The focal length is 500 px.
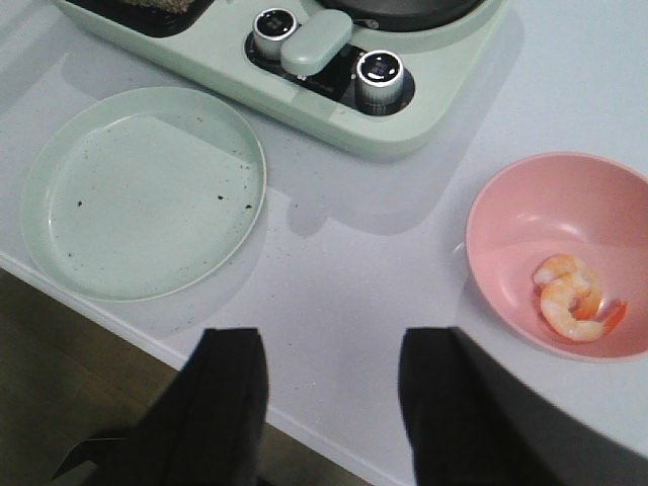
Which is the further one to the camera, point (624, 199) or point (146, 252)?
point (146, 252)

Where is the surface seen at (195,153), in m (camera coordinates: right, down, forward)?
(-0.103, -0.064, 0.410)

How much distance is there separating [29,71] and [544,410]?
523mm

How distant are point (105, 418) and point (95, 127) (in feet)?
3.118

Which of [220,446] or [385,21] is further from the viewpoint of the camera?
[385,21]

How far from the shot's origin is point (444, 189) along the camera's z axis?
391 mm

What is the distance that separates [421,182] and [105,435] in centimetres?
105.4

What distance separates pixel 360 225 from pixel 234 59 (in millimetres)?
158

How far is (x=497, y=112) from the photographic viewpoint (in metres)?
0.419

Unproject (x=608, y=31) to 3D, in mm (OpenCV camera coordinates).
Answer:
(256, -178, 449)

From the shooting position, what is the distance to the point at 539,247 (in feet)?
1.170

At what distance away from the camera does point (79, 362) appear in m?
1.218

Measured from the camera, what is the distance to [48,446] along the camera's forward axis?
1142 mm

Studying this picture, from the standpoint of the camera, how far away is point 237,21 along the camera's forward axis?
0.393 metres

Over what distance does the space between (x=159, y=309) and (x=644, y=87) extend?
43.0 cm

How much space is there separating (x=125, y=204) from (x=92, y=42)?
7.37 inches

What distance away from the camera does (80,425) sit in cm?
115.6

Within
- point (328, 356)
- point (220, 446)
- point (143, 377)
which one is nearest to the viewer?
point (220, 446)

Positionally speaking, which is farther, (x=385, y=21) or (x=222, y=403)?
(x=385, y=21)

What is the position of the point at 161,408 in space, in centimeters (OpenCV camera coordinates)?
(-2.7, 3.0, 8.4)

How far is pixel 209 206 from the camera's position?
0.389m

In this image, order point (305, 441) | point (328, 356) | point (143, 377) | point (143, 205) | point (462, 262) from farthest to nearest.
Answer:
point (143, 377) → point (143, 205) → point (462, 262) → point (328, 356) → point (305, 441)

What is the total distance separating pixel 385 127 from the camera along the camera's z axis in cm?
34.7
